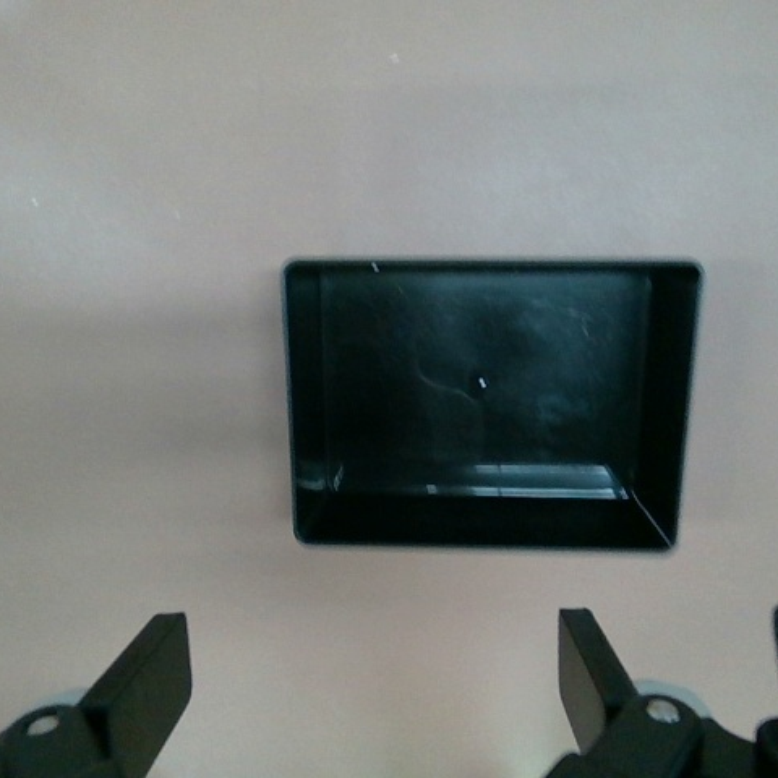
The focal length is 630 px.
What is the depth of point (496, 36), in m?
0.535
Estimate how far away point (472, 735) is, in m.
0.694
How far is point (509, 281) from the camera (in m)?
0.579
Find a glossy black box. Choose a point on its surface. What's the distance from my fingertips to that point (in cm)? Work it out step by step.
Where the fingertips would meet: pixel (374, 619), depth ~ 16.4 cm
Glossy black box: pixel (482, 404), depth ~ 60.9 cm
Forward = object depth - fingertip depth = 60.9 - 16.4 = 44.5 cm
Right of the fingertips ~ 7.5 cm
Down from the fingertips ~ -4.7 cm
Total distance = sqrt(forward**2 + right**2 + down**2) = sqrt(44.5**2 + 7.5**2 + (-4.7)**2) = 45.4 cm
